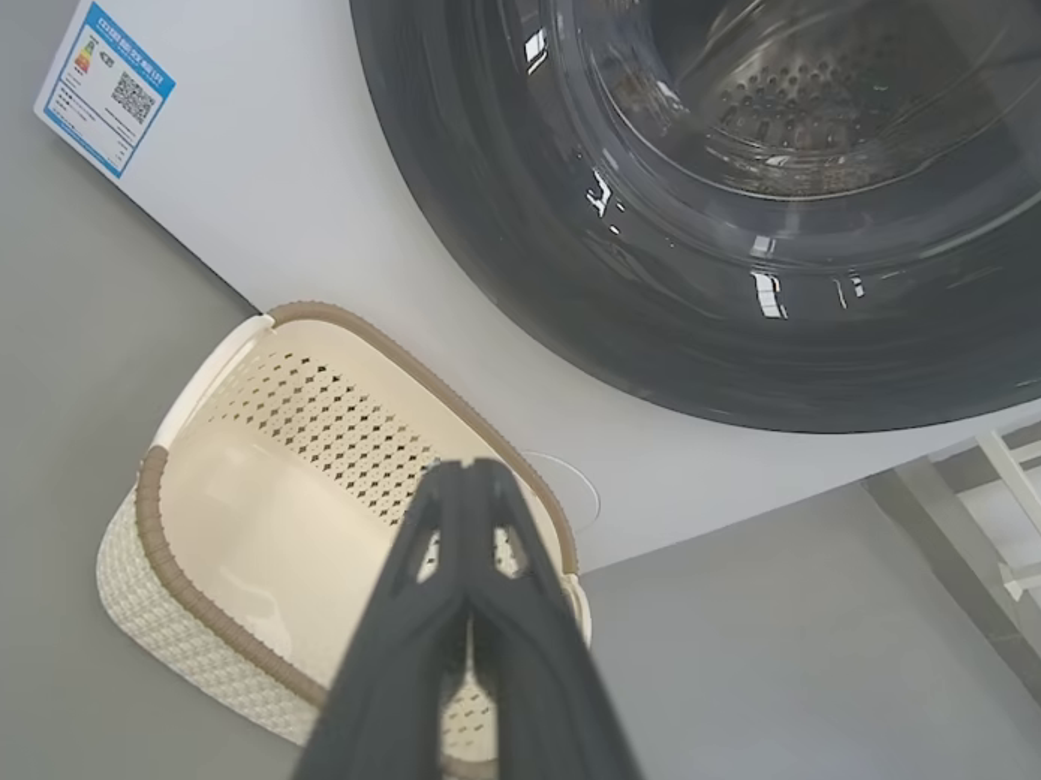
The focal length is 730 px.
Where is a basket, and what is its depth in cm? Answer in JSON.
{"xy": [312, 421], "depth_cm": 52.5}
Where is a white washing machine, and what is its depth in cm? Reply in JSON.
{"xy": [805, 139], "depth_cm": 40.7}
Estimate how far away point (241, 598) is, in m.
0.473
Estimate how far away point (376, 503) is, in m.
0.563
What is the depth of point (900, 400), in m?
0.412
